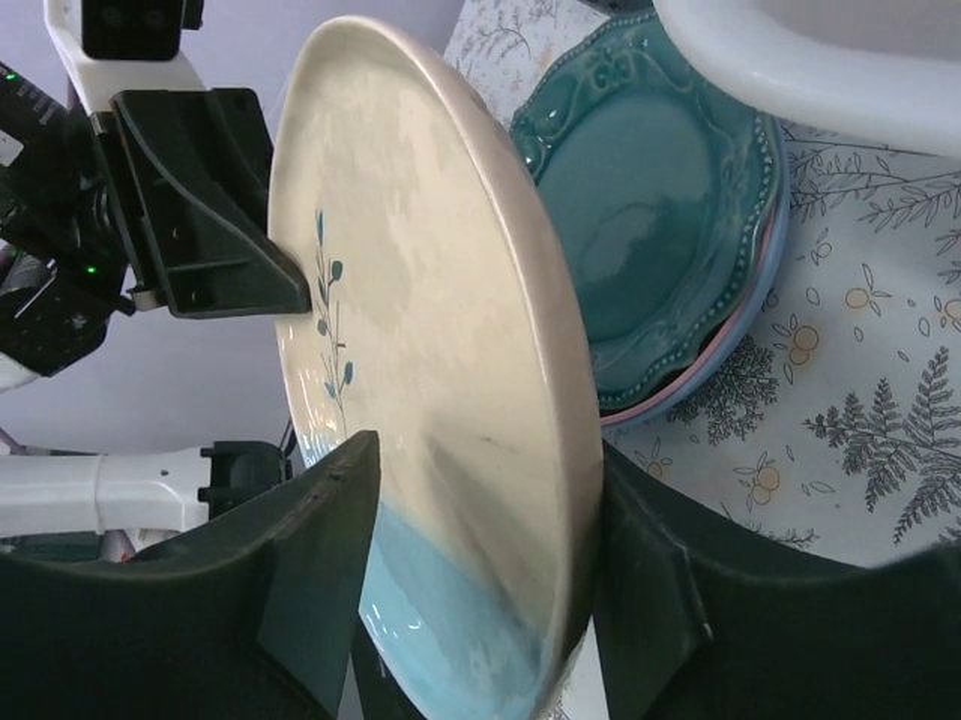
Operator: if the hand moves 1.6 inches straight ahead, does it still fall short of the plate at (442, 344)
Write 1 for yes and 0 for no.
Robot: 0
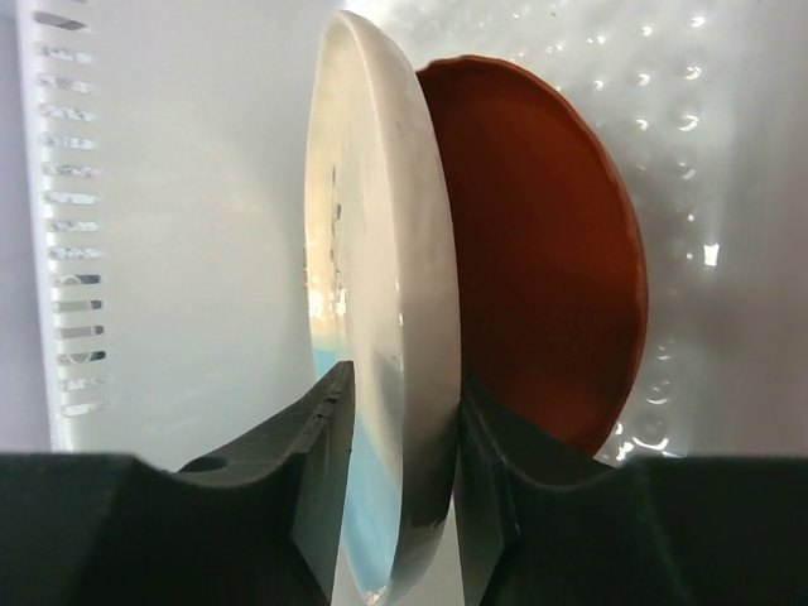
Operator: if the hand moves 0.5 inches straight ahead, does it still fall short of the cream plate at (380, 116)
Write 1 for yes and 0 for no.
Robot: 1
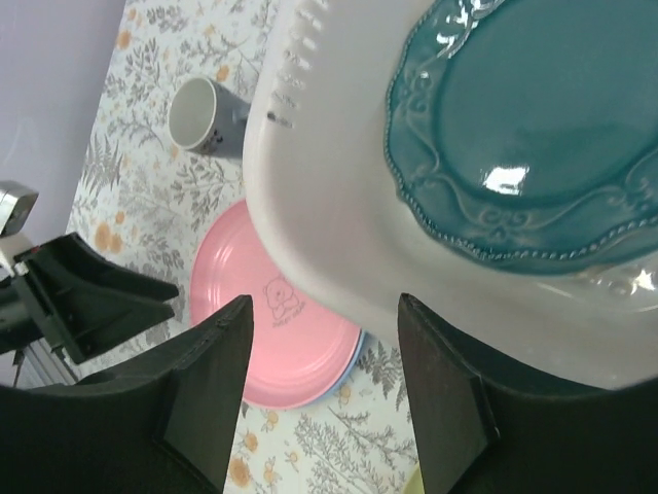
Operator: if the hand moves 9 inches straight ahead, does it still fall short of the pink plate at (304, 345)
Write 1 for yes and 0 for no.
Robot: 0
